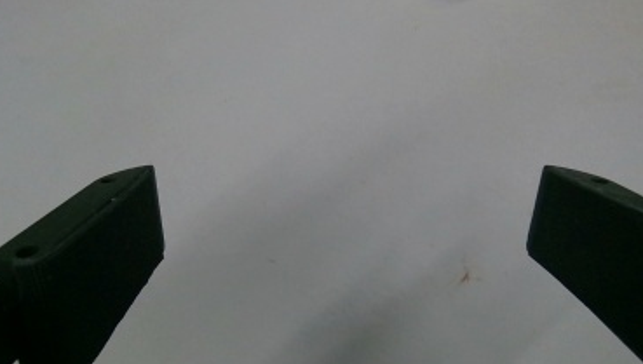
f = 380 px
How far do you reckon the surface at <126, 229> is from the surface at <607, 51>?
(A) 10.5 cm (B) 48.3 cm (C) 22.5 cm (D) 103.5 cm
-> C
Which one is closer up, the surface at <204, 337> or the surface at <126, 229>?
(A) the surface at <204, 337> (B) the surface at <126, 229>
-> B
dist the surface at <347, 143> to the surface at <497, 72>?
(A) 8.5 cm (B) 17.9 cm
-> A
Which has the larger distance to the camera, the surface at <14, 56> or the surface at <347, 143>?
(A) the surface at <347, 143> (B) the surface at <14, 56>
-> B
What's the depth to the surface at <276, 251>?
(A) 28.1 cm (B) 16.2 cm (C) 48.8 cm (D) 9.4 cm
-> B
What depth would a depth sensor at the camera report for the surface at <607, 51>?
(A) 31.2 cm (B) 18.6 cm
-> B
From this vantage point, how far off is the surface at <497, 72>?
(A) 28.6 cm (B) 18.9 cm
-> B
